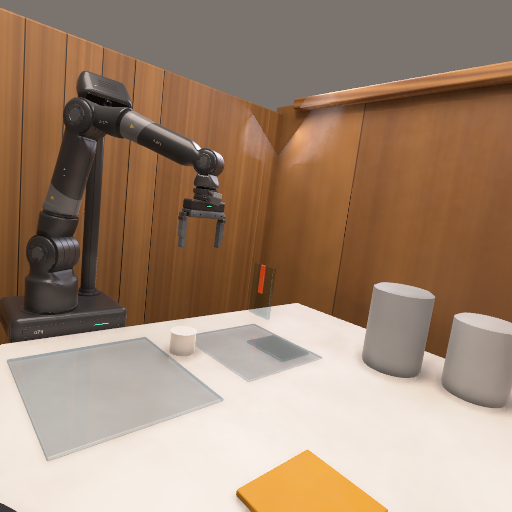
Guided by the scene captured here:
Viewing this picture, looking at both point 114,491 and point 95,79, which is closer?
point 114,491

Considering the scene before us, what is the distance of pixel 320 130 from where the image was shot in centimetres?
203.6

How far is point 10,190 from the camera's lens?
1389 millimetres

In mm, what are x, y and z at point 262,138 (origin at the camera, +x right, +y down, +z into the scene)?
(39, -709, 2172)

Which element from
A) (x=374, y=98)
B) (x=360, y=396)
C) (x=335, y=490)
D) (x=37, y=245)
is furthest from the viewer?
(x=374, y=98)

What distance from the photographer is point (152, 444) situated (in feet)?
2.215

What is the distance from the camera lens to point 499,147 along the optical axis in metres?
1.400

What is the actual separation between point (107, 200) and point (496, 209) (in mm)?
1633

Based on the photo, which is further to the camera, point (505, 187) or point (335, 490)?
point (505, 187)

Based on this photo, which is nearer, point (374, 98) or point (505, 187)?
point (505, 187)

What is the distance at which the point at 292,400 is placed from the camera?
0.892 m

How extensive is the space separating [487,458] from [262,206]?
1746mm

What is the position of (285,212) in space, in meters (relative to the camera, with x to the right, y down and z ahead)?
(0.183, -0.270, 2.238)

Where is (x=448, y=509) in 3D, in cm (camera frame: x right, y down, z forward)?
(32.5, 42.8, 60.8)

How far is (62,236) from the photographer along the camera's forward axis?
1.118 metres

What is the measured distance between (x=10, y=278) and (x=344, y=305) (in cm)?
154.4

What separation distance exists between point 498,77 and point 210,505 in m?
1.645

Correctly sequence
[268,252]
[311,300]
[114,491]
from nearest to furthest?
[114,491], [311,300], [268,252]

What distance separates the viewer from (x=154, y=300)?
189.2 centimetres

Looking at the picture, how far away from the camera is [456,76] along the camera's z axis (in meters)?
1.457

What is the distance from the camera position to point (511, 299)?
137.4cm

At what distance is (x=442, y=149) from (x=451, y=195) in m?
0.206

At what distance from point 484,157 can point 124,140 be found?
60.20 inches
